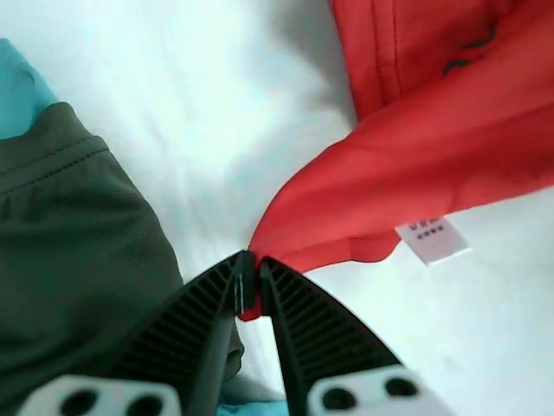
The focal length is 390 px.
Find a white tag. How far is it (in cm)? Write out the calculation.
Pixel: (434, 238)
Edge pixels: (426, 220), (439, 259)
Size in the image = √((439 - 426)² + (259 - 220)²) = 41 px
Physical size ≈ 1.5 cm
Depth = focal length · physical size / size in the image = 390 · 1.5 / 41 = 14.3 cm
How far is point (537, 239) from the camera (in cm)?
16.0
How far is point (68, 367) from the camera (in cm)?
15.2
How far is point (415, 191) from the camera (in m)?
0.140
